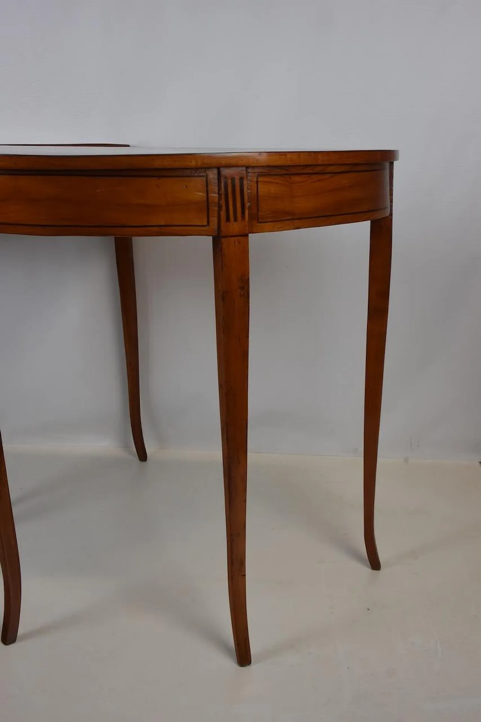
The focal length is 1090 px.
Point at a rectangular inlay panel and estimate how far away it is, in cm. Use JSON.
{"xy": [320, 195], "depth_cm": 173.9}
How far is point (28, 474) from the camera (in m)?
2.574
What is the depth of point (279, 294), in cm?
256.8
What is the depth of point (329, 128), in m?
2.418
